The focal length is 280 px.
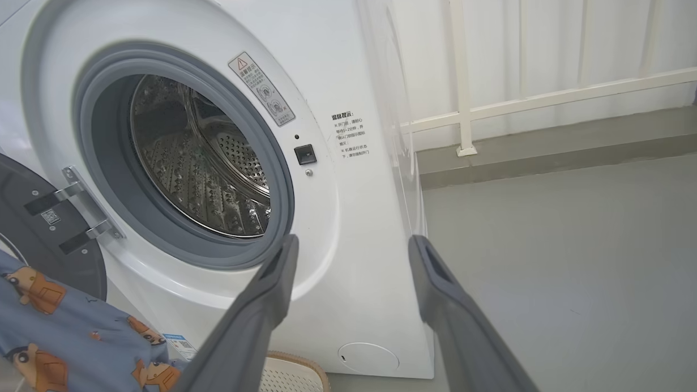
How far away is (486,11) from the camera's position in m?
0.815

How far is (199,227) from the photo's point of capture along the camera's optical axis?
522mm

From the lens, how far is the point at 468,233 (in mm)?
776

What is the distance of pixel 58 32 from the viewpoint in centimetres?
30.0

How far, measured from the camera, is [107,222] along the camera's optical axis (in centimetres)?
45.3

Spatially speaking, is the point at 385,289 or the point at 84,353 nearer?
the point at 84,353

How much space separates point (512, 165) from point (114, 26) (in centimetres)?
102.8

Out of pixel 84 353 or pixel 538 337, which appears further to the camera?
pixel 538 337

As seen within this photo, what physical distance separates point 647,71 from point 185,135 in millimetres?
1363

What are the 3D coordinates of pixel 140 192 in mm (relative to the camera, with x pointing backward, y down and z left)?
(-467, -5, 359)

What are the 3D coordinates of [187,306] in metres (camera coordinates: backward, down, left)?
(-0.503, 0.204, 0.298)

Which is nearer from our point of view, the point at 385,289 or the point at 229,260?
the point at 385,289

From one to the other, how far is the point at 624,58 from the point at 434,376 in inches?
42.26

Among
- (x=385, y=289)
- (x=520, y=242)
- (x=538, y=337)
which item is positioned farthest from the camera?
(x=520, y=242)

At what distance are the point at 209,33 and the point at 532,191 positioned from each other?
0.916m

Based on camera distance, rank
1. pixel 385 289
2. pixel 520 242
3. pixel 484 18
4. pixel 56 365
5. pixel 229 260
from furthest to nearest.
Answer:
pixel 484 18 → pixel 520 242 → pixel 229 260 → pixel 385 289 → pixel 56 365

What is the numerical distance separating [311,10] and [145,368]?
0.372 metres

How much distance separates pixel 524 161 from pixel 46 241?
1.166 meters

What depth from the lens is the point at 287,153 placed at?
32.3 centimetres

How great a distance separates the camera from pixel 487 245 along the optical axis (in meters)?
0.720

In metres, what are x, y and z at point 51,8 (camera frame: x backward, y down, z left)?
(-0.279, -0.208, 0.329)

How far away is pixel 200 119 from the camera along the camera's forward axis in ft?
2.233

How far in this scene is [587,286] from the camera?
551 mm
